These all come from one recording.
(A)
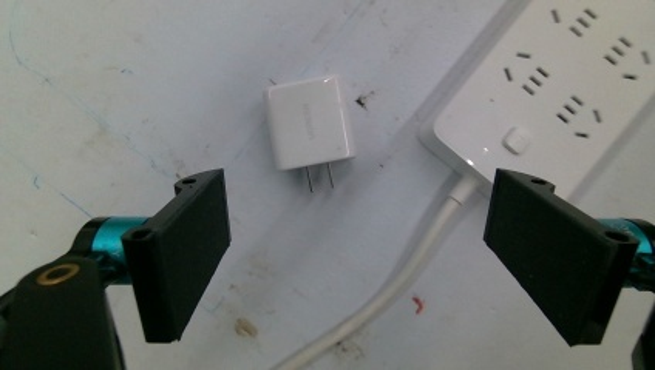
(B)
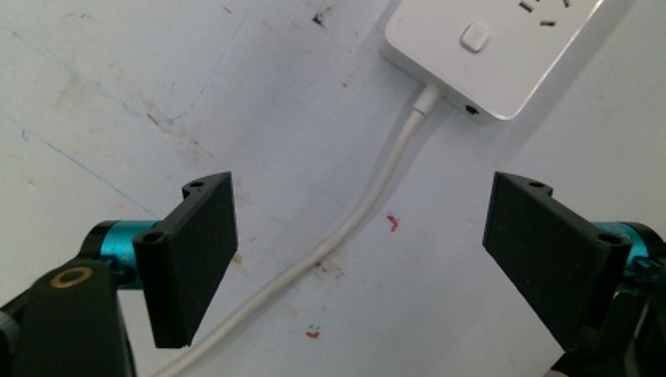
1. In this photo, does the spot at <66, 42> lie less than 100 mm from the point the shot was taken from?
no
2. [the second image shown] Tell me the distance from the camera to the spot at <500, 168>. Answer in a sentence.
The spot at <500, 168> appears at a camera distance of 217 mm.
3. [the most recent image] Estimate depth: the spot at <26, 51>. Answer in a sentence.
The spot at <26, 51> has a depth from the camera of 229 mm.
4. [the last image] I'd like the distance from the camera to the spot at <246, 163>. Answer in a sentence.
The z-distance from the camera to the spot at <246, 163> is 228 mm.
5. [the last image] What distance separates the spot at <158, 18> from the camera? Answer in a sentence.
From where the picture was taken, the spot at <158, 18> is about 221 mm away.
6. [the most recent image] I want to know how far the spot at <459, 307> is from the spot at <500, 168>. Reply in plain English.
Straight-line distance, the spot at <459, 307> to the spot at <500, 168>: 95 mm.
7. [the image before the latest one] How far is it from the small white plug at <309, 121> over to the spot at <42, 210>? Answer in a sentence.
Going straight from the small white plug at <309, 121> to the spot at <42, 210> covers 184 mm.
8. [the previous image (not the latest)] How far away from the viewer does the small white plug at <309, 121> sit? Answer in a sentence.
From the look of it, the small white plug at <309, 121> is 189 mm from the camera.
